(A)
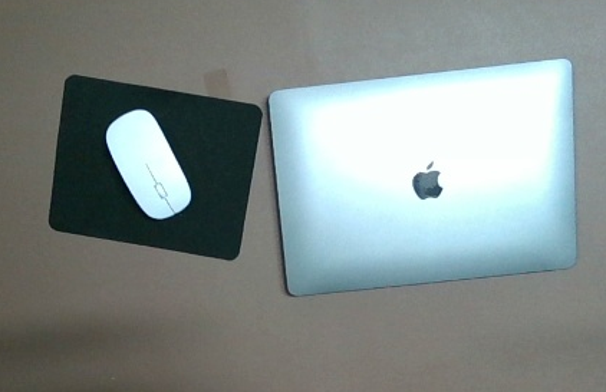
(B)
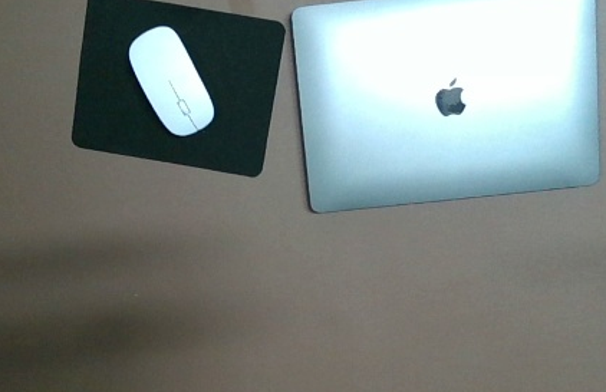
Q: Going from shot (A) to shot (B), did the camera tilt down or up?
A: Down
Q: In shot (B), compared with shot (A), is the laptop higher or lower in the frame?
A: Higher
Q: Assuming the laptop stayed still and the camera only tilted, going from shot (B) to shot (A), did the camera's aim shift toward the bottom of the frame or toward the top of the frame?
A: Toward the top of the frame
